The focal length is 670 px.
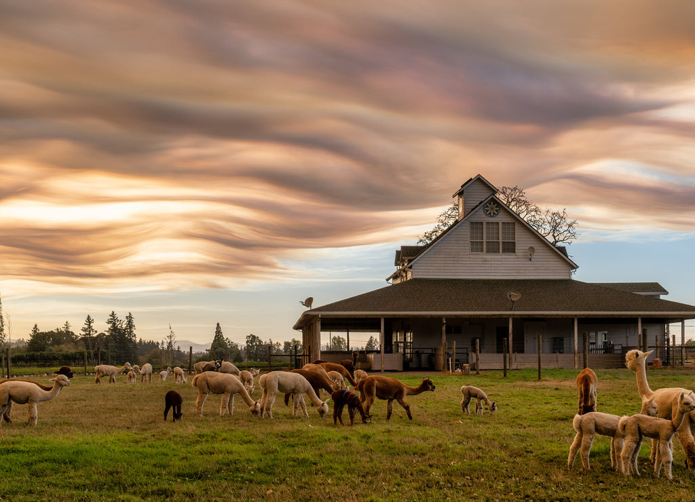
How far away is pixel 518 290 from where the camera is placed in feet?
133

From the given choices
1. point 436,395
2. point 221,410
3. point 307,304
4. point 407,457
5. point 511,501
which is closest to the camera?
point 511,501

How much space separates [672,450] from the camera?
12109 mm

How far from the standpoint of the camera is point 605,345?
42.5 m

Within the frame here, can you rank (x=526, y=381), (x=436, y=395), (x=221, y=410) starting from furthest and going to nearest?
(x=526, y=381), (x=436, y=395), (x=221, y=410)

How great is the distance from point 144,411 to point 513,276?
28794 millimetres

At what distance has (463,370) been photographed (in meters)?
35.2

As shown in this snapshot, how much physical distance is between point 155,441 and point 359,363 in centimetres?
2788

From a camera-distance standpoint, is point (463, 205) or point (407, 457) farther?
point (463, 205)

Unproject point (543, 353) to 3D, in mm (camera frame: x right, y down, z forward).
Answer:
(11703, 6124, 40000)

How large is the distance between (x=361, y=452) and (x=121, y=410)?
9260mm

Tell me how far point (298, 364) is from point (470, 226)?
1510 cm

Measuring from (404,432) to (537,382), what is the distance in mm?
15341

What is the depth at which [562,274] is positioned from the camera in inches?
1697

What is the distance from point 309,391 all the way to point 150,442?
181 inches

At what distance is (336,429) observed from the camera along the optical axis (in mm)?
15141

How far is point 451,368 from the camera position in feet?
118

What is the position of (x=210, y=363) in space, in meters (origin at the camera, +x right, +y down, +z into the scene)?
(-6.40, 5.23, 31.28)

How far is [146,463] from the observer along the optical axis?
12648mm

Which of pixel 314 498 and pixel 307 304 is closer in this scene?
pixel 314 498

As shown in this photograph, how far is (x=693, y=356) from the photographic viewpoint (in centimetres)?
5784

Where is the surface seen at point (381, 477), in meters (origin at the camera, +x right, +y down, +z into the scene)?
(0.61, 4.01, 11.91)

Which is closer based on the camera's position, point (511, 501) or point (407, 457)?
point (511, 501)
